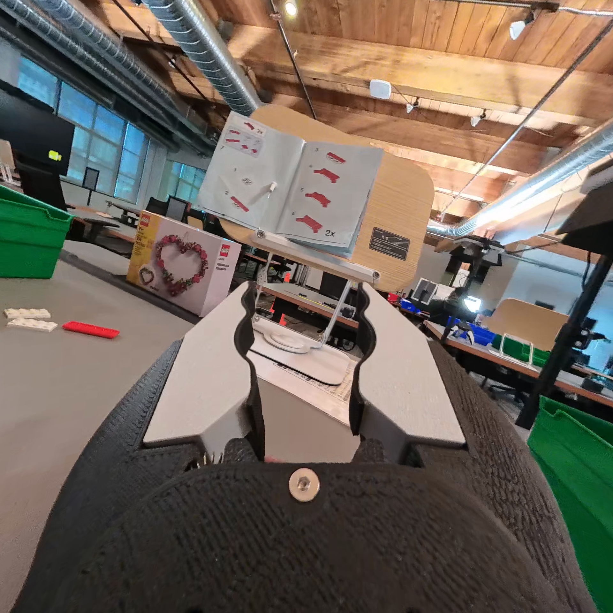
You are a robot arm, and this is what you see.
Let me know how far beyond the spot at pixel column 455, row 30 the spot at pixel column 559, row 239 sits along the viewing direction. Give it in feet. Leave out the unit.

7.8

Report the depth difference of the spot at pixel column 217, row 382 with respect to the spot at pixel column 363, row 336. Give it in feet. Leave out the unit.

-0.1

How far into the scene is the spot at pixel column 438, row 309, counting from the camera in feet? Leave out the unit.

10.7

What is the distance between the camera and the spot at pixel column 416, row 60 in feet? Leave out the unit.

9.1

